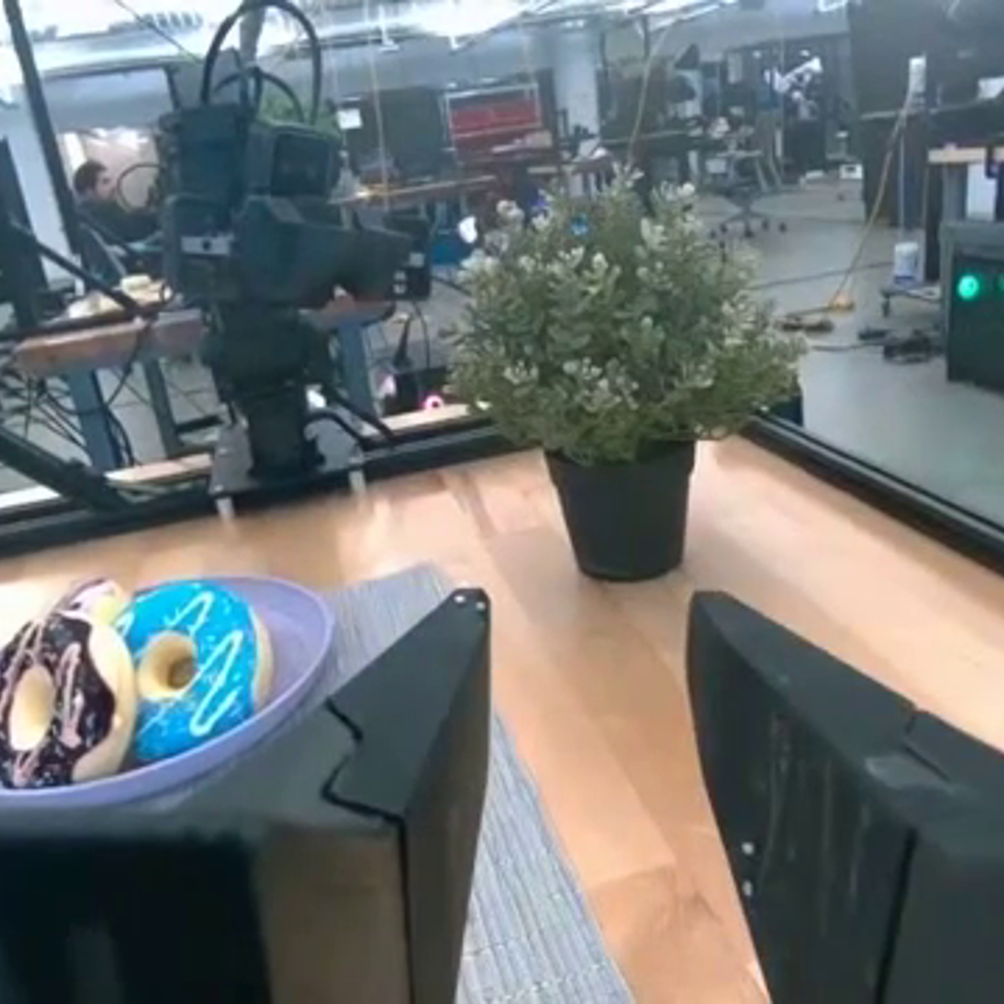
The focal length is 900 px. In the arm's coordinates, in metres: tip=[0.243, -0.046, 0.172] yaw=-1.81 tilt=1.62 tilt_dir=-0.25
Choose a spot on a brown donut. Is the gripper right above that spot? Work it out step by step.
Brown donut: pixel (62, 673)
Where the gripper would land: below the image
Gap right in the image ~ -0.207 m
Gap up in the image ~ 0.242 m
Image right, in the arm's axes = (cos(yaw), sin(yaw)) = (cos(-1.81), sin(-1.81)) = (-0.237, -0.972)
Image up, in the arm's axes = (-sin(yaw), cos(yaw)) = (0.972, -0.237)
Move = gap right * image right + gap up * image up = -0.207 * (-0.237, -0.972) + 0.242 * (0.972, -0.237) = (0.284, 0.144) m
New position = tip + move = (0.243, -0.046) + (0.284, 0.144) = (0.527, 0.098) m
Distance to move = sqrt(0.284**2 + 0.144**2) = 0.318 m
Lined up (within 0.02 m)? 0.318 >= 0.02, so no
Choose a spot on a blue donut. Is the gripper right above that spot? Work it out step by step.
Blue donut: pixel (193, 628)
Where the gripper would land: below the image
Gap right in the image ~ -0.163 m
Gap up in the image ~ 0.278 m
Image right, in the arm's axes = (cos(yaw), sin(yaw)) = (cos(-1.81), sin(-1.81)) = (-0.237, -0.972)
Image up, in the arm's axes = (-sin(yaw), cos(yaw)) = (0.972, -0.237)
Move = gap right * image right + gap up * image up = -0.163 * (-0.237, -0.972) + 0.278 * (0.972, -0.237) = (0.309, 0.093) m
New position = tip + move = (0.243, -0.046) + (0.309, 0.093) = (0.552, 0.047) m
Distance to move = sqrt(0.309**2 + 0.093**2) = 0.323 m
Lined up (within 0.02 m)? 0.323 >= 0.02, so no
